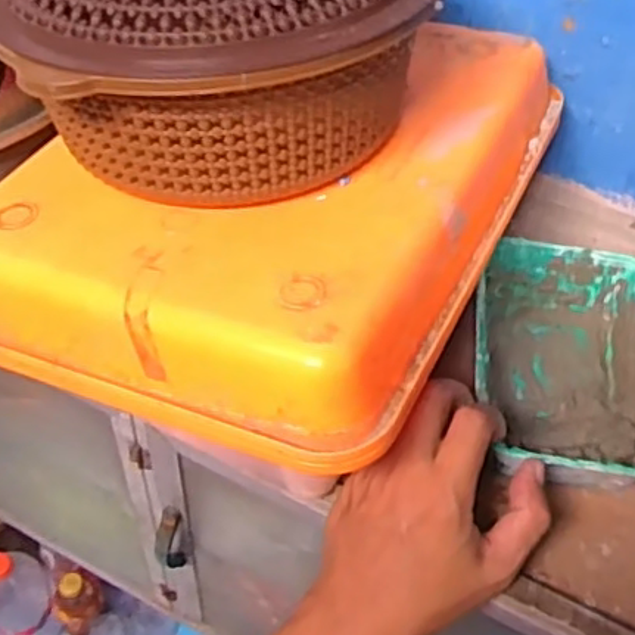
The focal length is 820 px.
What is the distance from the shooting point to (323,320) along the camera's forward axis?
35.5cm

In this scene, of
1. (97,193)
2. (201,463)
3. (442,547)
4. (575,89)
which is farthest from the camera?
(575,89)

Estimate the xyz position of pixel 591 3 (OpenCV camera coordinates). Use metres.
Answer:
(0.173, -0.198, 0.527)

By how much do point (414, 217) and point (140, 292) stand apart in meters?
0.138

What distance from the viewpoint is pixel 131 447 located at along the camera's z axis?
530mm

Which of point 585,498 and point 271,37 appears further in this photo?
point 585,498

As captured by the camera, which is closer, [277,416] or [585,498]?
[277,416]

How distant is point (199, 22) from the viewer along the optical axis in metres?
0.349

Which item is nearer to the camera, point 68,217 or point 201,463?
point 68,217

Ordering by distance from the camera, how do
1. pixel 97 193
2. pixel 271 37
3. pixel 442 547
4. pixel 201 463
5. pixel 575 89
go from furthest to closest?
pixel 575 89
pixel 201 463
pixel 97 193
pixel 442 547
pixel 271 37

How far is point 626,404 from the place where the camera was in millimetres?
501

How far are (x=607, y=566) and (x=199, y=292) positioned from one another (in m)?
0.272

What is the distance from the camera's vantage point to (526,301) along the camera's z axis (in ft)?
1.860

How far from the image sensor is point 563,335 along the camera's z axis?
1.807 ft

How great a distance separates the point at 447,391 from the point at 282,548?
187 millimetres

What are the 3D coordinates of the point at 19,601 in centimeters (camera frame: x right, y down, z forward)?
(-40.4, 38.6, 111.0)

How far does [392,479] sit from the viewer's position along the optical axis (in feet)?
1.333

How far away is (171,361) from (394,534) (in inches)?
5.40

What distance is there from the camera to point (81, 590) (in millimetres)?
1061

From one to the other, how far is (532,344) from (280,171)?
0.760ft

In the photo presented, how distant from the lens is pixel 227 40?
0.348 meters

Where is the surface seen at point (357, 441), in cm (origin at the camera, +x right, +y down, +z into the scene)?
(1.7, 5.4, 35.9)

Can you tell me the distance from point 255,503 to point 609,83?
0.364 metres
